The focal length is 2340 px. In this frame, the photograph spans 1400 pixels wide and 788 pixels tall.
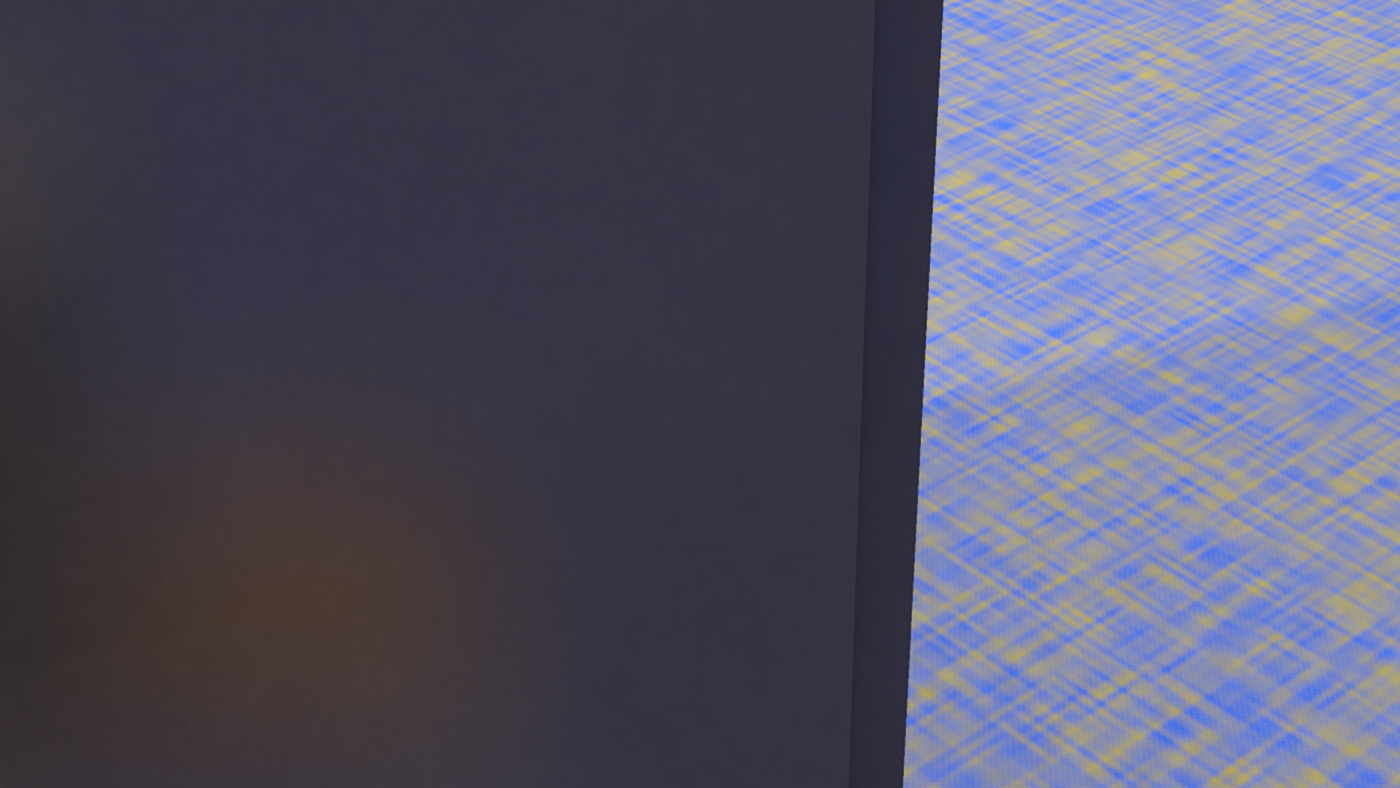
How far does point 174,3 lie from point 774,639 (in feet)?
0.340

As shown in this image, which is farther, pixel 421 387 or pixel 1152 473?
pixel 1152 473

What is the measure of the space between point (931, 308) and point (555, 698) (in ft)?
2.320

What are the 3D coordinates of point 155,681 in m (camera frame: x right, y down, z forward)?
(-0.069, 0.036, 0.295)

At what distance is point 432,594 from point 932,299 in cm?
72.2

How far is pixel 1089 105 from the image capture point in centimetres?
113.8

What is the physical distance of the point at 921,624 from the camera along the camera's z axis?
814mm

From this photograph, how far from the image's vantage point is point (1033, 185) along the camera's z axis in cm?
107.3

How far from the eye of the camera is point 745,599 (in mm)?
281

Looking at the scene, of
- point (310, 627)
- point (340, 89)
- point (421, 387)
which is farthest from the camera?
point (310, 627)

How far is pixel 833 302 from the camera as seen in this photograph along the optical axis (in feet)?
0.842

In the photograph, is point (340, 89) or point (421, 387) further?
point (421, 387)

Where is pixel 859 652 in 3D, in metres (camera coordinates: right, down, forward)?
(0.021, 0.033, 0.303)

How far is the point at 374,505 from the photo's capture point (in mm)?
277

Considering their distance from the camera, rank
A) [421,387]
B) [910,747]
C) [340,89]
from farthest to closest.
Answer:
[910,747] > [421,387] > [340,89]

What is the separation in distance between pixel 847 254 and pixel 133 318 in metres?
0.081

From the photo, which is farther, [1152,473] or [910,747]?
[1152,473]

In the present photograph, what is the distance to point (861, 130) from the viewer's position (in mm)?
245

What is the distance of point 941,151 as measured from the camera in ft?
3.612

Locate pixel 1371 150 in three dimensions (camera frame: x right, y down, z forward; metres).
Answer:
(0.315, -0.114, 1.097)

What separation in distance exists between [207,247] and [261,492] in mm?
34

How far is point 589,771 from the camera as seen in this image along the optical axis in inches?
11.75

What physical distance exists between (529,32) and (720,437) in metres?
0.054
